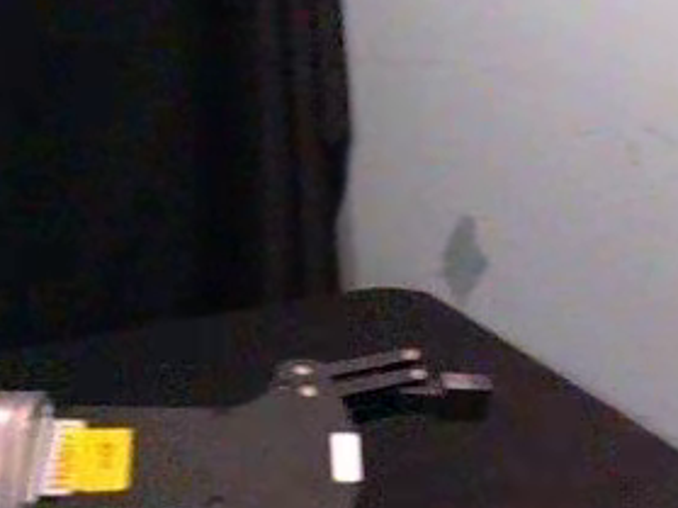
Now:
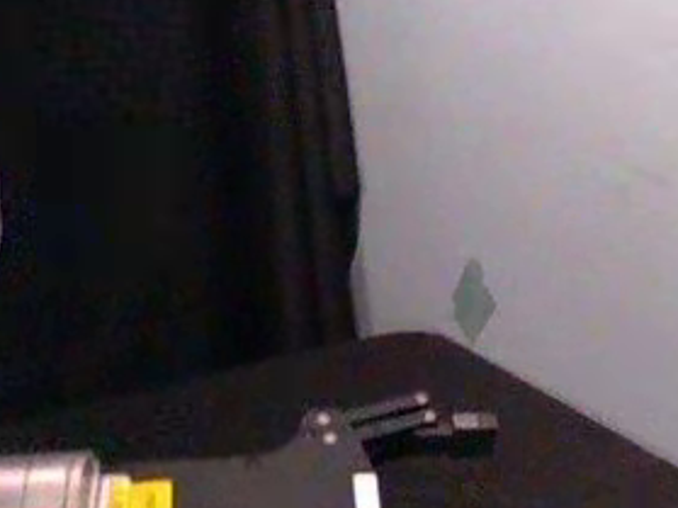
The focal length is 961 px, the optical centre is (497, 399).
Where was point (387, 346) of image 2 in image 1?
[370, 301]
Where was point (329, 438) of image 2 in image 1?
[307, 392]
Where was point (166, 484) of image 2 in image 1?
[124, 434]
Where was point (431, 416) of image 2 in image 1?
[419, 375]
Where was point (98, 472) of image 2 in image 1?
[48, 416]
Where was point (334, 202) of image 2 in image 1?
[323, 150]
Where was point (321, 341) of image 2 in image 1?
[302, 292]
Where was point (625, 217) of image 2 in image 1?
[630, 177]
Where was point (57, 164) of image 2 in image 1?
[31, 90]
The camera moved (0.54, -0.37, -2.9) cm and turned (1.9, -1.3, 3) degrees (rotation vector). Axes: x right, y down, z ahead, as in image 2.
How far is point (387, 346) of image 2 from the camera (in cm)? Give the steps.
In image 1: (370, 301)
Lens distortion: small
With the camera's turn undone = (370, 301) rotated by (-1.9, 1.3, -3) degrees = (388, 339)
Shift in y = 339 - 346 = -7 px, too small to triangulate
Depth by eye ≈ 83.3 cm
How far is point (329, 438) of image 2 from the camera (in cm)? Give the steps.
In image 1: (307, 392)
Lens distortion: small
With the camera's turn undone = (307, 392) rotated by (-1.9, 1.3, -3) degrees = (330, 433)
Shift in y = 433 - 438 = -5 px, too small to triangulate
Depth by eye ≈ 35.7 cm
